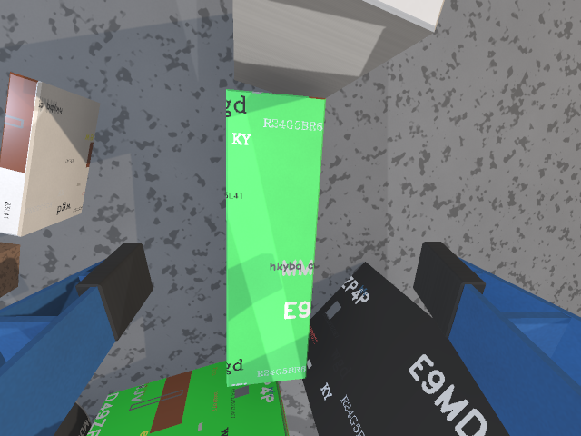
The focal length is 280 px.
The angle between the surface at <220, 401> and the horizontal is 90 deg.
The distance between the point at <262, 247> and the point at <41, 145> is 9.9 cm.
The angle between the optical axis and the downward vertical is 17 deg.
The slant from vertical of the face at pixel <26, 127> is 89 deg.
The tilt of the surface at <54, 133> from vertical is 0 deg.
